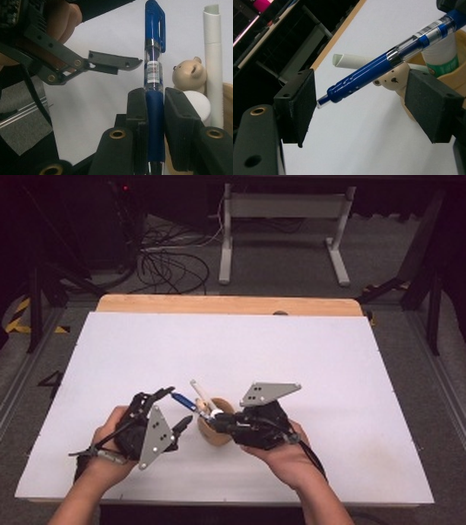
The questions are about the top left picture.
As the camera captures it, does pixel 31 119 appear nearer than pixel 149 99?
No

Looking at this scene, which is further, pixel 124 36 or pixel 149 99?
pixel 124 36

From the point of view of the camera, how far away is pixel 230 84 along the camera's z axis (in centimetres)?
14.9

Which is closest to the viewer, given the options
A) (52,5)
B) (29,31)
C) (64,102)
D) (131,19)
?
(29,31)

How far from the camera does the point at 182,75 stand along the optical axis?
0.140 m

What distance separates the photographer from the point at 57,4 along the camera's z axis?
6.73 inches

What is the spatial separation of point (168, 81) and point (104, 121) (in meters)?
0.107

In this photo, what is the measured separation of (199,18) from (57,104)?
0.302 meters

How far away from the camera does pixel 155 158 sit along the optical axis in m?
0.079

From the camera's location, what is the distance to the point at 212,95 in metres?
0.148

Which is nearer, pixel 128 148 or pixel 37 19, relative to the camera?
pixel 128 148

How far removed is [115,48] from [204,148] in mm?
309

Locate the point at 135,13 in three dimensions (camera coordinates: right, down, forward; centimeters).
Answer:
(4.3, -16.5, 42.2)

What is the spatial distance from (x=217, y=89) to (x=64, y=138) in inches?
7.66

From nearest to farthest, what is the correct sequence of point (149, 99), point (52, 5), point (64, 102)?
1. point (149, 99)
2. point (52, 5)
3. point (64, 102)

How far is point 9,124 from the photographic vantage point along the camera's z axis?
111.8cm

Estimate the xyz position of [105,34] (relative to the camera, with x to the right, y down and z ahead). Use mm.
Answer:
(-21, -109, 393)

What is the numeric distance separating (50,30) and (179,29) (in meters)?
0.252

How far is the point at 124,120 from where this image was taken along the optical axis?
8.4cm

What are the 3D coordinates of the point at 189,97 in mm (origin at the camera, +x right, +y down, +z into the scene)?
(47, 7, 117)

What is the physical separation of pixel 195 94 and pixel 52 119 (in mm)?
219

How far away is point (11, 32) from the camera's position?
0.480 ft

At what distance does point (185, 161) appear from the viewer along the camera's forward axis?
2.88 inches
